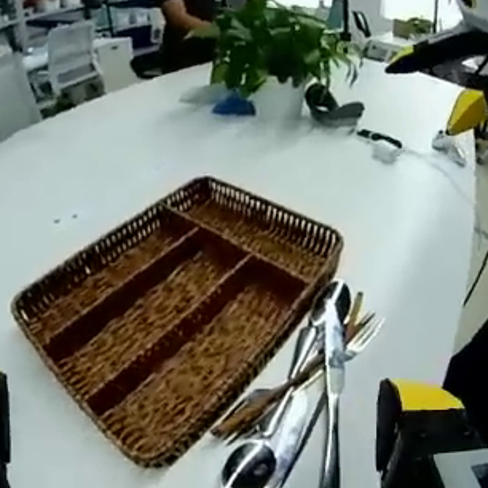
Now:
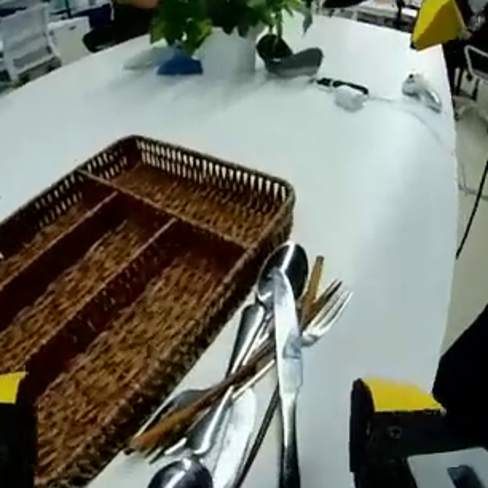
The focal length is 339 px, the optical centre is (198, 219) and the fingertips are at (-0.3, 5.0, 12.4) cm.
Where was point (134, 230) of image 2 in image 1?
[209, 260]
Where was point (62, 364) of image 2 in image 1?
[153, 366]
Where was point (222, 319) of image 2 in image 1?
[285, 337]
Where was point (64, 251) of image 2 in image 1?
[154, 273]
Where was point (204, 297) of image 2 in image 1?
[271, 319]
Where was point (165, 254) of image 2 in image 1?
[239, 282]
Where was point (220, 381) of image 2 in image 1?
[283, 383]
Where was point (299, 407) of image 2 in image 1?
[341, 404]
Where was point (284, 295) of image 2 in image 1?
[333, 321]
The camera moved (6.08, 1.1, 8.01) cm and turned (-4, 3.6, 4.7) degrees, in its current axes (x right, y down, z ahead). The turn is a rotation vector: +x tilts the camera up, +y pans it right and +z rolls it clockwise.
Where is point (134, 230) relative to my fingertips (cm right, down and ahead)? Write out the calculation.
In image 1: (209, 260)
Lens distortion: small
Without the rotation = (209, 260) rotated by (4, -3.6, -4.7) degrees = (190, 236)
Disparity in x = 190 - 134 = 56 px
Pixels from centre = 190 - 198 = -8 px
Depth = (focal length · move right - pixels from centre · move ahead) / disparity = (339 · 6.08 - (-8) · 8.01) / 56 = (2061.12 - (-64.08)) / 56 = 2125.2 / 56 = 37.9 cm
Right of the camera = (x - centre x) · depth / focal length = (134 - 198) · 37.9 / 339 = -7.2 cm
Down from the camera = (y - centre y) · depth / focal length = (230 - 219) · 37.9 / 339 = 1.2 cm
From the fingertips = (right, down, depth) - fingertips = (-7.2, 1.2, 37.9) - (-0.3, 5.0, 12.4) = (-6.9, -3.8, 25.5) cm
Between the fingers? no
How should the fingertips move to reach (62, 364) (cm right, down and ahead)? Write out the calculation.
In image 1: (153, 366)
Lens distortion: too large to triangulate
Estimated depth ≈ 25.2 cm
Right of the camera ≈ -11.5 cm
Down from the camera ≈ 12.3 cm
From the fingertips = (right, down, depth) - fingertips = (-11.5, 12.3, 25.2) - (-0.3, 5.0, 12.4) = (-11.2, 7.3, 12.8) cm
Between the fingers? no
